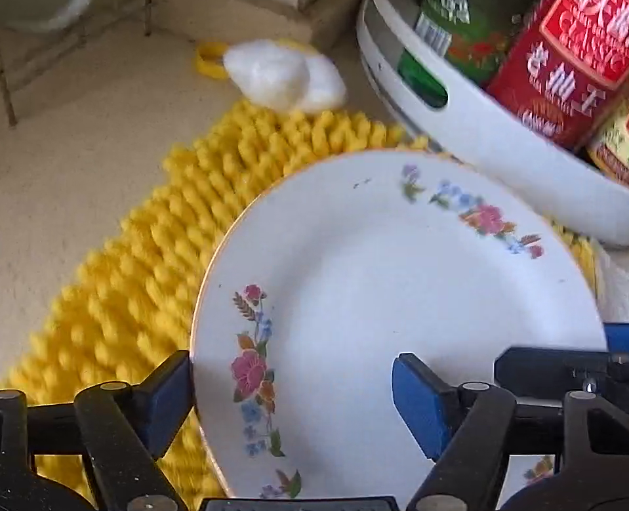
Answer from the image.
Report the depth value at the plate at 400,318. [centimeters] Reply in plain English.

Looks like 17.8 centimeters.

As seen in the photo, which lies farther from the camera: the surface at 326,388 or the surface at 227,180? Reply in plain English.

The surface at 227,180 is the more distant one.

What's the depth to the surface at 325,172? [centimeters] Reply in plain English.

I'd say 18.3 centimeters.

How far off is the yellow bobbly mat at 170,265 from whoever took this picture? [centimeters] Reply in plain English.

The yellow bobbly mat at 170,265 sits about 18.4 centimeters away.

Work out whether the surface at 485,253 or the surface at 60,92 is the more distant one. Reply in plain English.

The surface at 60,92 is more distant.

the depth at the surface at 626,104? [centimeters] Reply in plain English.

The depth is 21.7 centimeters.

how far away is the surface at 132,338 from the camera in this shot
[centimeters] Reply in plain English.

It's roughly 16.3 centimeters from the lens.

